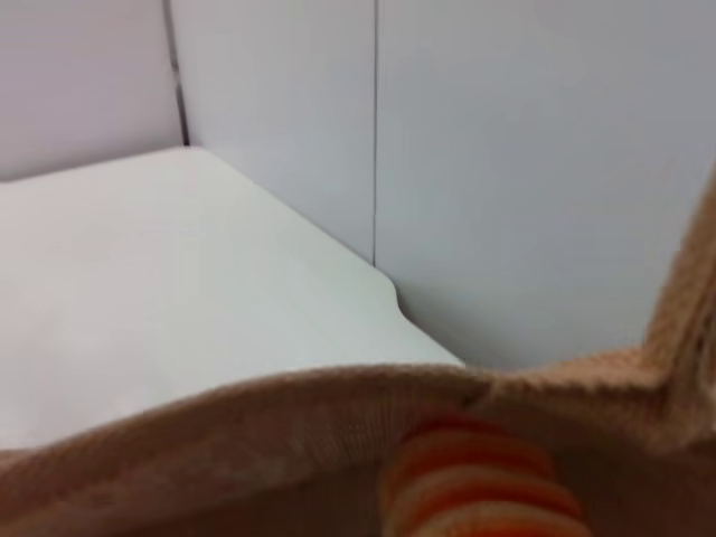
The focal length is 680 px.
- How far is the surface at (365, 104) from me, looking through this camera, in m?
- About 0.502 metres from the camera.
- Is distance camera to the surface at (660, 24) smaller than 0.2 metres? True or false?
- false
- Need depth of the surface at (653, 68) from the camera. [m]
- It's roughly 0.307 metres from the lens.
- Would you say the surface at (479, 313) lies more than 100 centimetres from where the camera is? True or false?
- false
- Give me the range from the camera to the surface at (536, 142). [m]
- Estimated at 0.376 metres.
